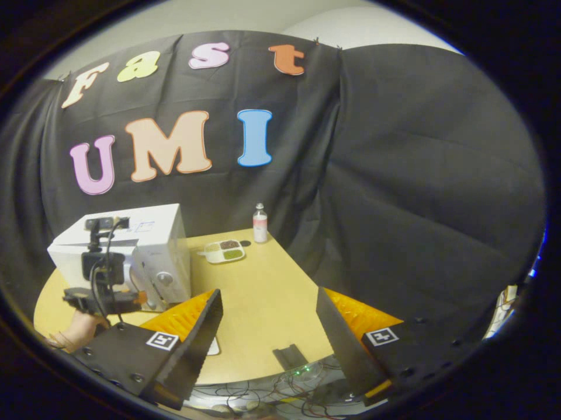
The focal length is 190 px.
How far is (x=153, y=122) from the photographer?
54.9 cm

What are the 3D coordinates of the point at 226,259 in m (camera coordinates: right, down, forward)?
(-0.197, 0.206, 0.641)

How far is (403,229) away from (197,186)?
2.763 ft

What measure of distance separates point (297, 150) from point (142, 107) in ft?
2.48

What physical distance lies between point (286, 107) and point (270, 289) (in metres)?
0.86

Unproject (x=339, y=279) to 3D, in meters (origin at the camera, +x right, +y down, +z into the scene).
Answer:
(0.328, 0.421, 0.910)

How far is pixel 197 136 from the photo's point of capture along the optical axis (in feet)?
2.15

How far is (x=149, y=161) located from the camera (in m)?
0.60

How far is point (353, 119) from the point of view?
2.462 feet

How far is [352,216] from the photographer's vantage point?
2.592 feet

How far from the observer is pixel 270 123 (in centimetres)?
76.3

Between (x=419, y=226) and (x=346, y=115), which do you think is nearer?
(x=419, y=226)

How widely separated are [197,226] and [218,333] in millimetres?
568

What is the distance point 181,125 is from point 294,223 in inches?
30.48

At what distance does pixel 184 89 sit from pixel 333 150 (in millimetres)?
781

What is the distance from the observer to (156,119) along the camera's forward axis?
54.8cm

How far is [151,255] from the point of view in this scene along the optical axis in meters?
0.33

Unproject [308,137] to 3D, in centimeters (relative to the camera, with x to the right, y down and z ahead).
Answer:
(14.4, -40.4, 84.4)

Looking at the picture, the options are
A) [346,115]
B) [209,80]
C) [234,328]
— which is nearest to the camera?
[234,328]

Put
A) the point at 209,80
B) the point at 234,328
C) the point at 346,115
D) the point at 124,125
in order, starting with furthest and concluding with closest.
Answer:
the point at 346,115
the point at 209,80
the point at 124,125
the point at 234,328

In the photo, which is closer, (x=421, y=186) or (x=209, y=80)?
(x=421, y=186)

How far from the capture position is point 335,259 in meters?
0.94
